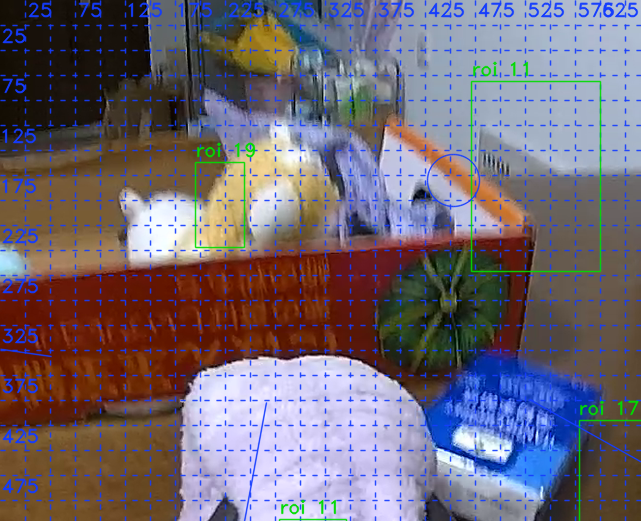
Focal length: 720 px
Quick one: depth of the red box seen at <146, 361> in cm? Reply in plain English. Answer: The camera is separated from the red box seen at <146, 361> by 27.8 centimetres.
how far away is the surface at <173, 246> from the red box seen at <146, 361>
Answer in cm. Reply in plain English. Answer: The distance from the red box seen at <146, 361> to the surface at <173, 246> is 6.3 centimetres.
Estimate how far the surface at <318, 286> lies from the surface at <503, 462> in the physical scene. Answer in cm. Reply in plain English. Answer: The estimated distance from the surface at <318, 286> to the surface at <503, 462> is 10.0 centimetres.
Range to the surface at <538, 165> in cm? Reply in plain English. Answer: The distance from the camera to the surface at <538, 165> is 128.2 centimetres.
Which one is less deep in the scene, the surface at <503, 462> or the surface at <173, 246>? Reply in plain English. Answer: Measured from the camera, the closer of the surface at <503, 462> and the surface at <173, 246> is the surface at <503, 462>.
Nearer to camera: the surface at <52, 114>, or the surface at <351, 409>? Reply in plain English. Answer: Of the surface at <52, 114> and the surface at <351, 409>, the lower depth value goes to the surface at <351, 409>.
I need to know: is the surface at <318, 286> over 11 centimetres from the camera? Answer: yes
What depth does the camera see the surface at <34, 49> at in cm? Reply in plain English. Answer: From where the picture was taken, the surface at <34, 49> is about 427.3 centimetres away.
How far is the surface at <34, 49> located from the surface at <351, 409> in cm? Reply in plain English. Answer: The direct distance between the surface at <34, 49> and the surface at <351, 409> works out to 473.0 centimetres.
